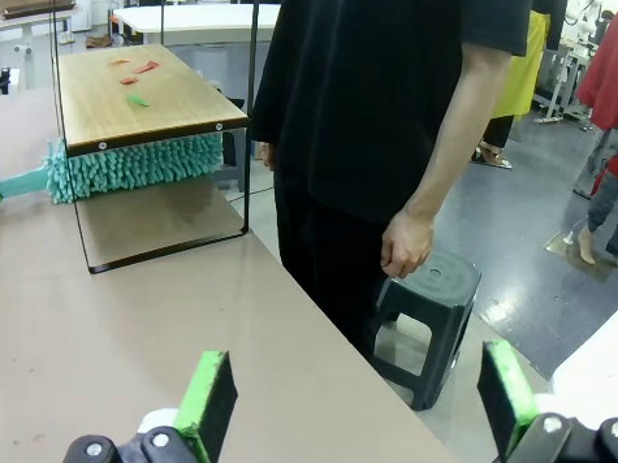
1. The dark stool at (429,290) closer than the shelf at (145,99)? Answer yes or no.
no
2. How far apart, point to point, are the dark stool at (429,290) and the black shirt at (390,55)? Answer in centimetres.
around 78.9 cm
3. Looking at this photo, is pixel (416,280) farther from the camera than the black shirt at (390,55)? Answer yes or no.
yes
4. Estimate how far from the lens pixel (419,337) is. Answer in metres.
around 1.577 m
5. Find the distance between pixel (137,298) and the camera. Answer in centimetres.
around 48.8 cm
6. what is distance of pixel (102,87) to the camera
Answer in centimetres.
around 56.3 cm
